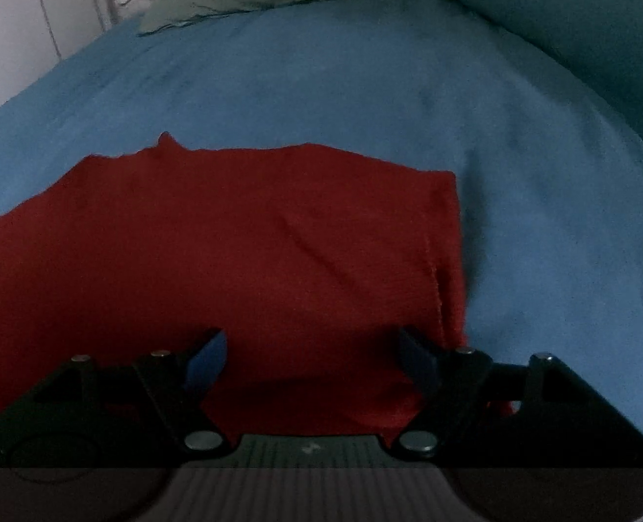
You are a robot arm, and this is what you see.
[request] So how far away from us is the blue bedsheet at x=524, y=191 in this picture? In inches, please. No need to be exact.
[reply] 8in
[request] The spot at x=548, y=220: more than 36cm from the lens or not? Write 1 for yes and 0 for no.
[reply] 0
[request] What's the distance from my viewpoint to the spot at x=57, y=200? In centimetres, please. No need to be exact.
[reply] 25cm
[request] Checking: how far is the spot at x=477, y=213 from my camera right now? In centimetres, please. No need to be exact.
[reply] 19cm
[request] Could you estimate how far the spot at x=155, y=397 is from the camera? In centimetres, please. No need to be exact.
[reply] 7cm
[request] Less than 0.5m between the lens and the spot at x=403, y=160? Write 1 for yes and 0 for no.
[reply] 1
